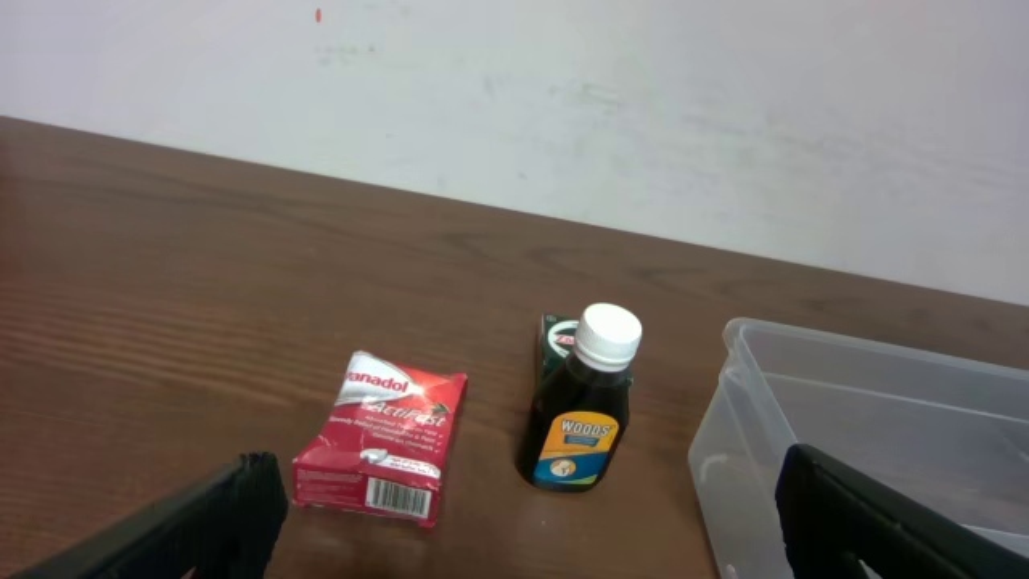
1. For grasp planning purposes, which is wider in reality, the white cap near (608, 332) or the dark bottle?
dark bottle
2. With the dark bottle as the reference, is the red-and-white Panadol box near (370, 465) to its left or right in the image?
left
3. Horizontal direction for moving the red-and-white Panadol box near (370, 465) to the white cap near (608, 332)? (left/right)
right
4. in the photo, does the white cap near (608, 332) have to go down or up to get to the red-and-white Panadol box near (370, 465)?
down
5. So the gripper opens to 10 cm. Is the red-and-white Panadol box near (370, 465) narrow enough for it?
Yes.
